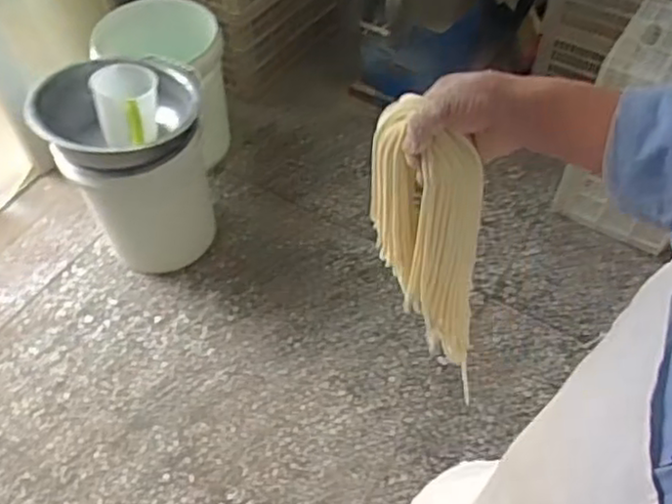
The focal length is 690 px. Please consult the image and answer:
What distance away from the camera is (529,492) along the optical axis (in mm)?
354

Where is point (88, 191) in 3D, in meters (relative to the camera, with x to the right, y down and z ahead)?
(-0.523, -0.127, 1.475)

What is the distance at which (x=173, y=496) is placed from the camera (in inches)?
55.11

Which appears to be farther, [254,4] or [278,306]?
[254,4]

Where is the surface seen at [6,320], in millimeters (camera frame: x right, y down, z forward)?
(-783, 164, 1667)

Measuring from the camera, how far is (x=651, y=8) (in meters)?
1.577

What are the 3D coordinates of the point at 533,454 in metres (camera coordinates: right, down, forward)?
(0.107, 0.109, 0.366)

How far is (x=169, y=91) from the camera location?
1619mm

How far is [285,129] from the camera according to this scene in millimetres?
2089

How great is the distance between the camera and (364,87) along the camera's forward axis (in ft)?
7.034

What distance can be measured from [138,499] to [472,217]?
1076mm

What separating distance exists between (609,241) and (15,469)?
1.503 meters

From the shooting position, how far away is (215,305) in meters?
1.684

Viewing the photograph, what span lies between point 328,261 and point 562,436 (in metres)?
1.435

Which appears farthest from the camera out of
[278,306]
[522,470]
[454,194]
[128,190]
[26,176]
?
[26,176]

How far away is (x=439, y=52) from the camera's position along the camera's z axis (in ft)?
6.679

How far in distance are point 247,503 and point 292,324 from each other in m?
0.432

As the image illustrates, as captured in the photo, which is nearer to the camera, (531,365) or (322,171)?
(531,365)

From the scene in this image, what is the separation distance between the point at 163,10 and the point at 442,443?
1.324 meters

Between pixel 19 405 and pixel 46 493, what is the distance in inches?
8.72

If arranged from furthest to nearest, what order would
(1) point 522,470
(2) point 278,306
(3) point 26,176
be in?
(3) point 26,176 → (2) point 278,306 → (1) point 522,470

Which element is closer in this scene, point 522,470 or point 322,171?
point 522,470

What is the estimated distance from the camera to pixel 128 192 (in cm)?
150.4
